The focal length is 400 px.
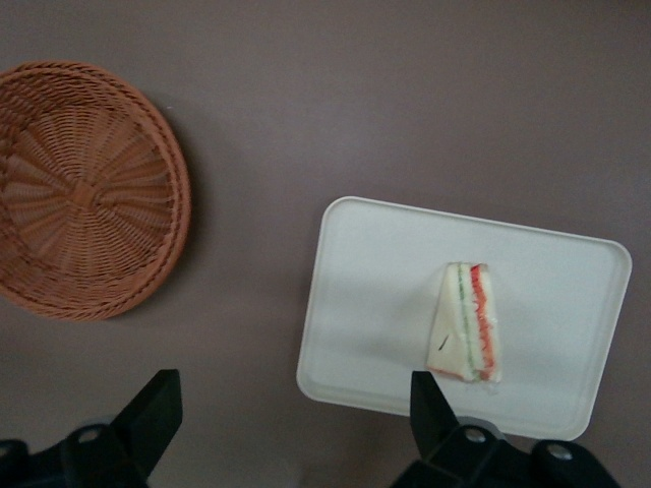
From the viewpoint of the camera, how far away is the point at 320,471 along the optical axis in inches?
21.05

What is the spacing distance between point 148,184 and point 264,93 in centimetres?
18.0

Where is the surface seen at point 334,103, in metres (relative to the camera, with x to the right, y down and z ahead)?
(0.007, -0.176, 0.475)

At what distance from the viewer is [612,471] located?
1.694 ft

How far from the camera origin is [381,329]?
0.506 meters

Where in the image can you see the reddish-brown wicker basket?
(81,188)

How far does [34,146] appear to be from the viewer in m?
0.482

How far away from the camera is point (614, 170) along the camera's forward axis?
18.54 inches

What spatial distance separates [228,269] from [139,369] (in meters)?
0.185

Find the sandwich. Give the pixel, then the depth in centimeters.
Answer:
[466, 322], 44.1 centimeters

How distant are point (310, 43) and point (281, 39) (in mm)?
36

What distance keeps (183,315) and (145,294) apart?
7.3cm

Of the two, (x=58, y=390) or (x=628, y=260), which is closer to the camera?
(x=628, y=260)

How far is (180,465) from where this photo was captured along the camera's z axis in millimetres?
542

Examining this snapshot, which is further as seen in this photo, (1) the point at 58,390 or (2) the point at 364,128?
(1) the point at 58,390

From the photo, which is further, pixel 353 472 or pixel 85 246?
pixel 353 472

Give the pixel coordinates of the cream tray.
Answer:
[376, 295]

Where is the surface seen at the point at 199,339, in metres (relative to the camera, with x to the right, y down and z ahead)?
(-0.169, 0.118, 0.518)

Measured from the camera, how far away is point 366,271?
498 millimetres

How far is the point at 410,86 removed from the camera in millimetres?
469
